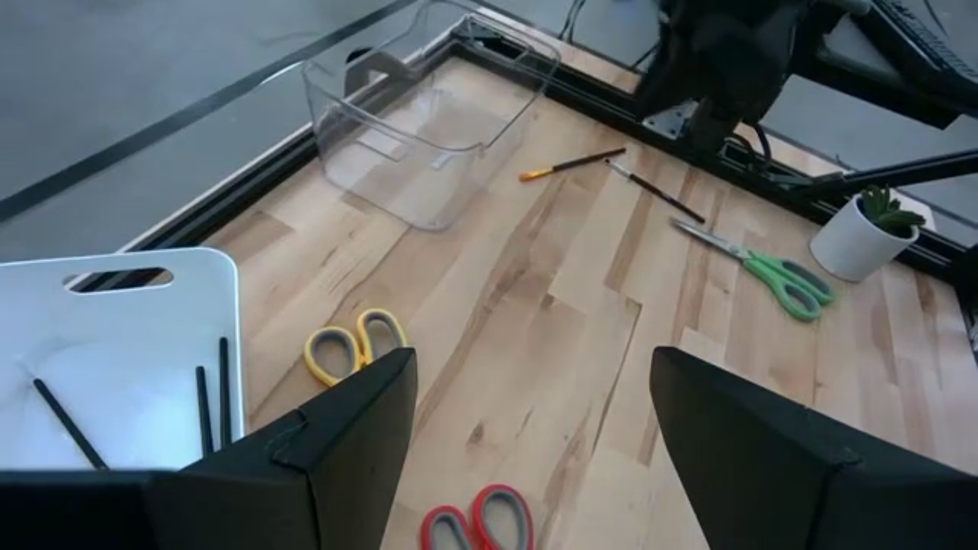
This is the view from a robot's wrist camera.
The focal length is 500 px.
> To grab the yellow-handled scissors at (378,336), should the gripper head left or right in the camera's view?
left
> Suppose a robot drags the white tray at (113,344) a little to the left. Relative to the image, is that away from the centre or toward the centre?
away from the centre
> Reading the picture upward from its lower edge, which comes last, the red-handled scissors at (500,494) or the yellow-handled scissors at (378,336)?
the yellow-handled scissors
